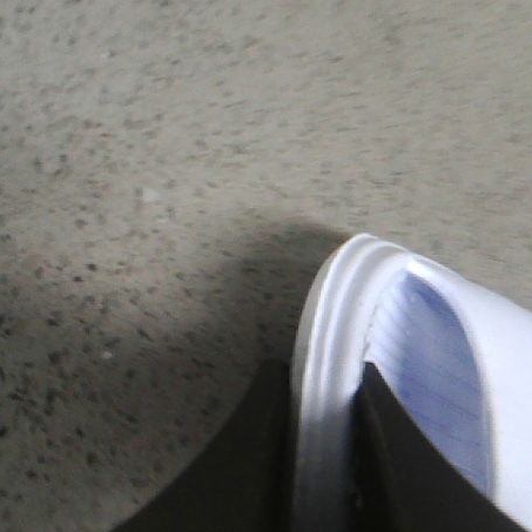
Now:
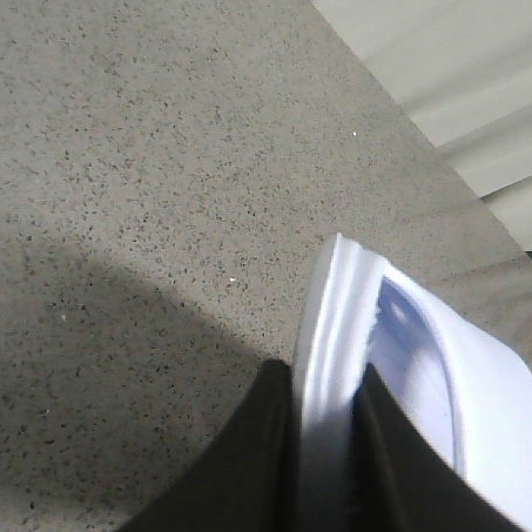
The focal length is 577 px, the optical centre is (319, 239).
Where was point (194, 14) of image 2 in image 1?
out of view
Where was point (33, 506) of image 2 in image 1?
out of view
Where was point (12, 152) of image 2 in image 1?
[259, 165]
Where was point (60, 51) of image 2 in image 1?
[330, 10]
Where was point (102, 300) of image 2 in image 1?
hidden
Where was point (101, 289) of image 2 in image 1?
hidden
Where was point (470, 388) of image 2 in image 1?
moved
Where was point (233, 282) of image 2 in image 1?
hidden
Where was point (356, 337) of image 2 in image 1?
moved
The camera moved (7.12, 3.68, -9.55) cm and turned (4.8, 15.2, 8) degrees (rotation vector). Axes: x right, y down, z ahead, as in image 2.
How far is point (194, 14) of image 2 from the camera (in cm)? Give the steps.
Same point in image 1: out of view, so can't triangulate
Depth: about 39.5 cm
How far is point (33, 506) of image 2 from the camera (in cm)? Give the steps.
Same point in image 1: out of view, so can't triangulate
Depth: about 22.4 cm
